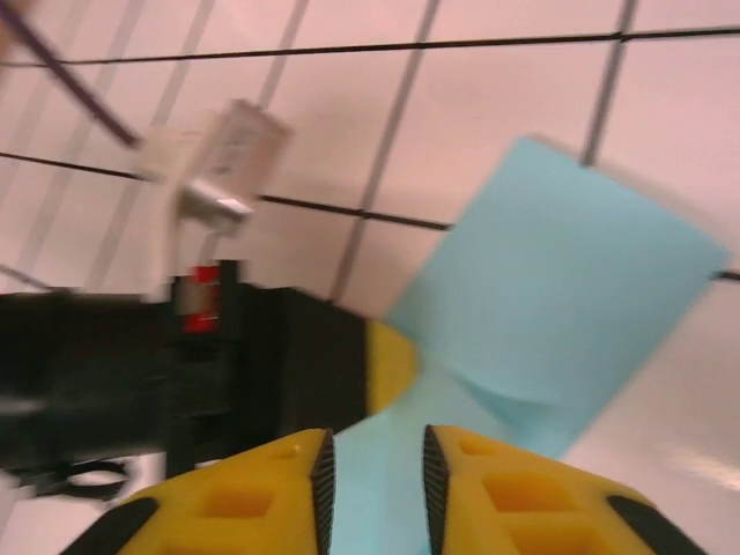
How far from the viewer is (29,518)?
29.2 cm

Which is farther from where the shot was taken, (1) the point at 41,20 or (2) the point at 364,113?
(1) the point at 41,20

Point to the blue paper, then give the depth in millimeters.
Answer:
(567, 289), 184 millimeters

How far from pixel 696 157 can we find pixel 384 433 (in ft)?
0.552

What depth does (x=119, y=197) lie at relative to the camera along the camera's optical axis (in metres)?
0.339

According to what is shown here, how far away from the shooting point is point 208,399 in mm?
124

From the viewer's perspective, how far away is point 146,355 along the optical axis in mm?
140

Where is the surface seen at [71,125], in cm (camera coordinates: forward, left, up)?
(40.0, 26.4, 13.9)

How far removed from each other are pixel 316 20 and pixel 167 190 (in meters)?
0.198

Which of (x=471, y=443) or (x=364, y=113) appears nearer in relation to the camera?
(x=471, y=443)

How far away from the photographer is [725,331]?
0.516ft

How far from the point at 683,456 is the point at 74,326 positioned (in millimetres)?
202

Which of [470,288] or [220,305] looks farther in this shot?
[470,288]

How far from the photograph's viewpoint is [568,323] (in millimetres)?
180

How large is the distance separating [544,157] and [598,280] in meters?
0.060

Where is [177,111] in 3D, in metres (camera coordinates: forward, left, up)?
(0.333, 0.141, 0.126)

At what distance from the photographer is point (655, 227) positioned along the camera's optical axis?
0.175 metres

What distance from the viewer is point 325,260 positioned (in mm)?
240
